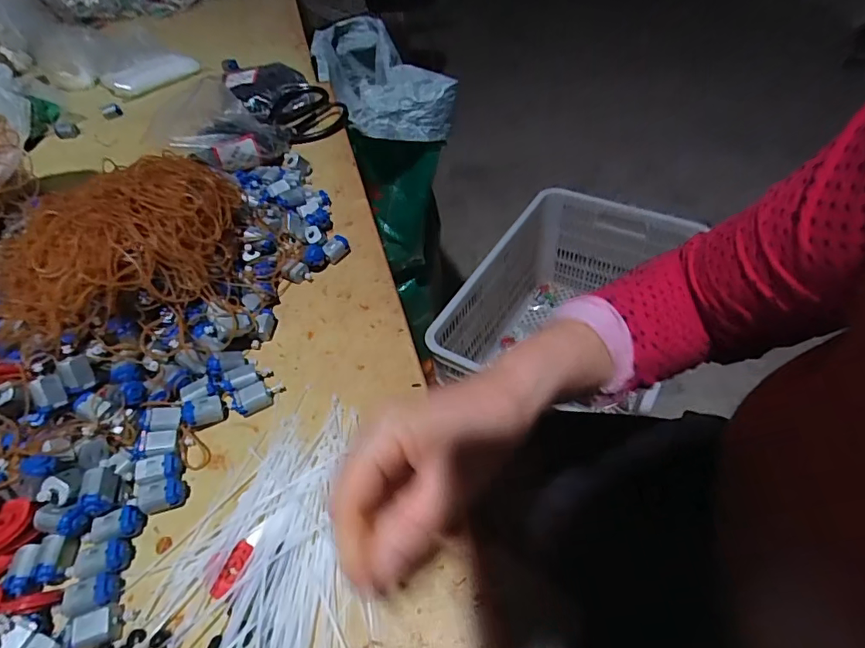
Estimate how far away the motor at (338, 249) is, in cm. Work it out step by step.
Edge pixels: (325, 257), (348, 241)
Actual span ≈ 2.7 cm
Span in pixels = √((348 − 325)² + (257 − 241)²) = 28 px
Focal length ≈ 500 px
Distance from the camera = focal length × actual span ÷ span in pixels = 500 × 2.7 ÷ 28 = 48.2 cm
